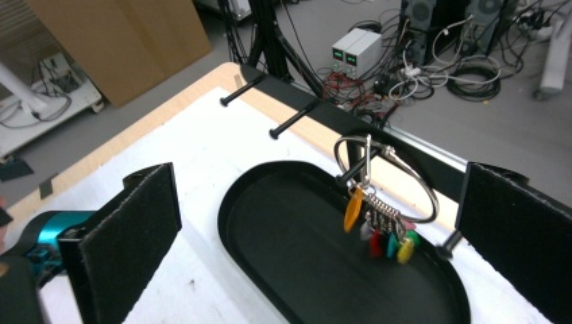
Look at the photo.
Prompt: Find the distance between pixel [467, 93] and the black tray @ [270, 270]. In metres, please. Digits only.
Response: 1.352

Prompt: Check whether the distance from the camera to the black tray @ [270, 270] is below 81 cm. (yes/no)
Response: Yes.

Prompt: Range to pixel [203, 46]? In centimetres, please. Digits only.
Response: 199.1

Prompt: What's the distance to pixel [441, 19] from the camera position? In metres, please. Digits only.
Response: 1.361

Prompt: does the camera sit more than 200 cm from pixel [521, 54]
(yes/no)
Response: No.

